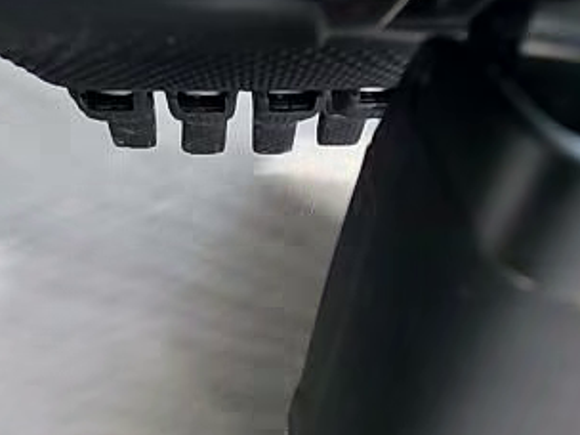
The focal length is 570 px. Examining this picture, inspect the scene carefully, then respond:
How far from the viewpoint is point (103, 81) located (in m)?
0.09

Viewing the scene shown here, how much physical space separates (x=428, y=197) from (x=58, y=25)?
4.1cm

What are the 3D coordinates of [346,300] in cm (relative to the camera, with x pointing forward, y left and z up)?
(6.2, -0.6, -0.9)

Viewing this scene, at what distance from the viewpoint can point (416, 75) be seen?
58 mm

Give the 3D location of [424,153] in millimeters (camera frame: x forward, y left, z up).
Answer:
(53, -12, 6)

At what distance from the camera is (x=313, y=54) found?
0.222 feet

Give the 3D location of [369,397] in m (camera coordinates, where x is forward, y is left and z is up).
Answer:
(0.055, -0.008, -0.017)

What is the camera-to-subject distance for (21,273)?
2.059ft

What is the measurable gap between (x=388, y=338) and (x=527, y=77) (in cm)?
2.5

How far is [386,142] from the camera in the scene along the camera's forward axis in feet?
0.19

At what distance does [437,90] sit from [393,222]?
1.2cm

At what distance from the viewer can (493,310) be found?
1.86 inches

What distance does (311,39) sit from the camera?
6.2 cm

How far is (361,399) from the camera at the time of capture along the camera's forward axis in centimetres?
5.6

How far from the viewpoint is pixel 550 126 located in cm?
4.7
